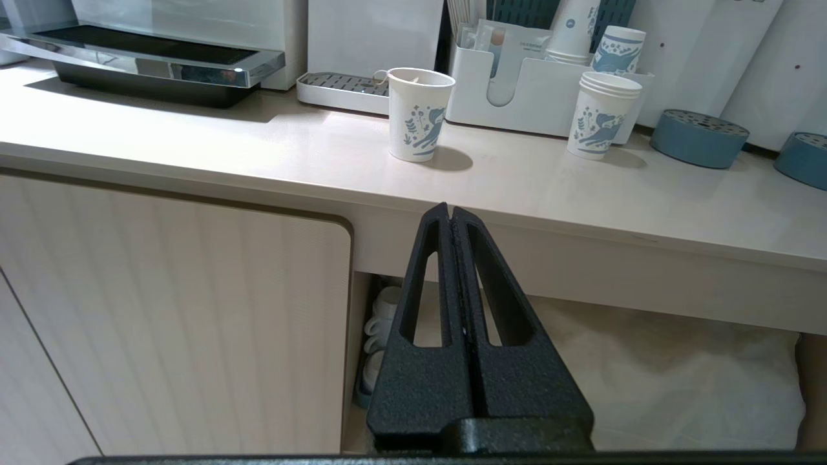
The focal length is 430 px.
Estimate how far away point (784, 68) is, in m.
0.639
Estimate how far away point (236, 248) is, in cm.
44.8
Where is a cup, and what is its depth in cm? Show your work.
Position in the image: (610, 92)
Edge pixels: (595, 159), (613, 75)
Size in pixels = sqrt((613 - 595)**2 + (159 - 75)**2) = 86 px
Actual size ~ 11.3 cm
Distance = focal length * actual size / size in pixels = 430 * 11.3 / 86 = 56.5 cm
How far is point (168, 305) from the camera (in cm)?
50.1
